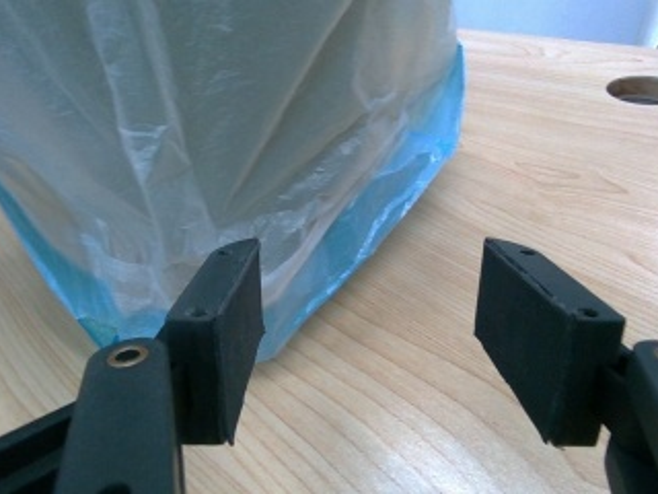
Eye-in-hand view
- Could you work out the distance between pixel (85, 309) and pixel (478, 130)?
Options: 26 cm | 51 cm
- 26 cm
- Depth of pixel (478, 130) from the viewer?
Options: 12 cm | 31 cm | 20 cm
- 31 cm
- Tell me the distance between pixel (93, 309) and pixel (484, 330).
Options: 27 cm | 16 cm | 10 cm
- 16 cm
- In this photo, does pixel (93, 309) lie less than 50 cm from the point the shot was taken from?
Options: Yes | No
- Yes
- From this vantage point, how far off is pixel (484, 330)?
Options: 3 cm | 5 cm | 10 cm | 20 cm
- 10 cm
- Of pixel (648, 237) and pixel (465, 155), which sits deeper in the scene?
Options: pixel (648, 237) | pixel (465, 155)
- pixel (465, 155)
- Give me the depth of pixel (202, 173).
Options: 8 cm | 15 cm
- 15 cm
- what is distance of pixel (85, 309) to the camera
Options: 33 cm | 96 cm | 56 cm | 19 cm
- 19 cm
